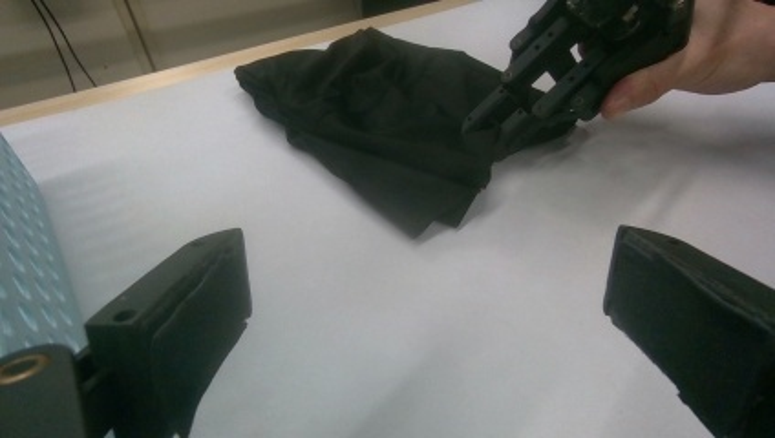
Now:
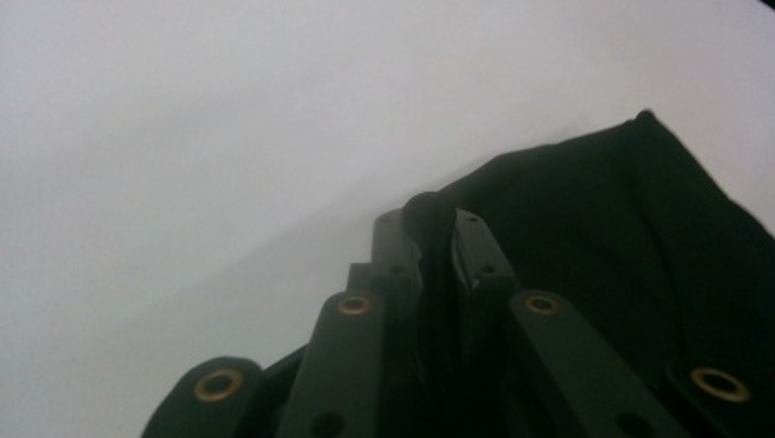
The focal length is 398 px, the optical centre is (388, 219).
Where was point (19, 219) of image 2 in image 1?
[246, 138]
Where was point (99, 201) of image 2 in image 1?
[268, 132]
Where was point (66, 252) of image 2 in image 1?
[261, 143]
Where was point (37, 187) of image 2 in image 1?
[249, 131]
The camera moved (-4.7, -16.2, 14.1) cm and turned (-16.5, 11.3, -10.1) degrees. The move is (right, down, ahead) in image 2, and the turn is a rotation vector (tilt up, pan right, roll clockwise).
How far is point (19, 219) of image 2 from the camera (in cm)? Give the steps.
Match in image 1: (246, 138)
Lens distortion: small
Corrected for the turn = (246, 138) rotated by (16.5, -11.3, 10.1) degrees = (156, -47)
Shift in y = -47 − 219 = -266 px
Pixels from centre = -47 − 219 = -266 px
Depth = (focal length × move down − pixels from centre × move ahead) / shift = (398 × (-16.2) − (-266) × 14.1) / (-266) = (-6447.6 − (-3750.6)) / (-266) = -2697 / (-266) = 10.1 cm
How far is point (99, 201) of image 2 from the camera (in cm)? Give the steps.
Match in image 1: (268, 132)
Lens distortion: small
Corrected for the turn = (268, 132) rotated by (16.5, -11.3, 10.1) degrees = (186, -48)
Shift in y = -48 − 201 = -249 px
Pixels from centre = -48 − 219 = -267 px
Depth = (focal length × move down − pixels from centre × move ahead) / shift = (398 × (-16.2) − (-267) × 14.1) / (-249) = (-6447.6 − (-3764.7)) / (-249) = -2682.9 / (-249) = 10.8 cm
